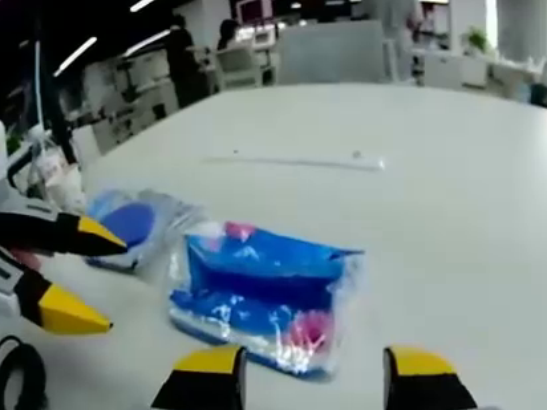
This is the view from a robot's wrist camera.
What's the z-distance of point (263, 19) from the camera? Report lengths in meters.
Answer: 2.804 meters
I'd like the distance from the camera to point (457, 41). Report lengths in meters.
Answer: 3.637 meters
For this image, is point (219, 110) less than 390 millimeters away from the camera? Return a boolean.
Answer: False
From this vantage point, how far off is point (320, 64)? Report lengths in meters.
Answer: 1.088 meters
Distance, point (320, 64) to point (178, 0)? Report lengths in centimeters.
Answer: 545.7 centimeters
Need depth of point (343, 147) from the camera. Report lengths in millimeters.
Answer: 401 millimeters
